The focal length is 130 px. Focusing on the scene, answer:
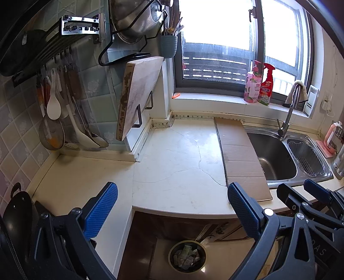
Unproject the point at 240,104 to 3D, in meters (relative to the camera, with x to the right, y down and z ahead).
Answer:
(0.398, -0.241, 0.662)

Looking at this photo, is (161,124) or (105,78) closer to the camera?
(105,78)

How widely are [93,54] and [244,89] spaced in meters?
0.86

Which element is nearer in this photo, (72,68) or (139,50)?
(72,68)

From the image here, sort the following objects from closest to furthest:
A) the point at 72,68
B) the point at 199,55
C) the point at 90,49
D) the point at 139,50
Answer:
the point at 90,49, the point at 72,68, the point at 139,50, the point at 199,55

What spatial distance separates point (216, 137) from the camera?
0.61m

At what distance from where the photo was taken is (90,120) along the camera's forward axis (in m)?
0.41

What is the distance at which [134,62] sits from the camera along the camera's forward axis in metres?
0.23

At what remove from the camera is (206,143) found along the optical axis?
578mm

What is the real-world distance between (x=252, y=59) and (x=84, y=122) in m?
0.99

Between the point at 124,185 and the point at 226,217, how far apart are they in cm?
35.1

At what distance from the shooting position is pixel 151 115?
2.237ft

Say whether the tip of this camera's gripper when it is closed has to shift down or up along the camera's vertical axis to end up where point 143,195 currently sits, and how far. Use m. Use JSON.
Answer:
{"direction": "down", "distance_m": 0.123}

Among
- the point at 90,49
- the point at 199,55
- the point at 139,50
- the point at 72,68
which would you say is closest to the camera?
the point at 90,49

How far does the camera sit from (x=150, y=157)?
52.6 cm

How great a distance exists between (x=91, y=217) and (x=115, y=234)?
12.56 inches

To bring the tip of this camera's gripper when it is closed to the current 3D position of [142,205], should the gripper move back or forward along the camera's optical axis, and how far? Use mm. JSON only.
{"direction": "forward", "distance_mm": 237}

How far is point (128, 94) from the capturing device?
276mm

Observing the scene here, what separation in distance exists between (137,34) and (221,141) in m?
0.55

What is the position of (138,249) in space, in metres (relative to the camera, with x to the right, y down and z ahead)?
(-0.153, 0.484, 0.472)

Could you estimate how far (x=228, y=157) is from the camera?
0.49 metres

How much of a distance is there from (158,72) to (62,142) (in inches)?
18.59

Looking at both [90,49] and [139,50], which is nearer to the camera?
[90,49]

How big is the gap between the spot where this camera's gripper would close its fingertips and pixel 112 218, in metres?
0.32

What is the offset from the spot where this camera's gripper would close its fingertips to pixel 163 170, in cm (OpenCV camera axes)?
(-2.8, 5.4, 34.1)

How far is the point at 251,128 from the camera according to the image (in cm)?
67.2

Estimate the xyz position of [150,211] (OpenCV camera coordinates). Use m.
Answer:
(-0.062, 0.201, 0.368)
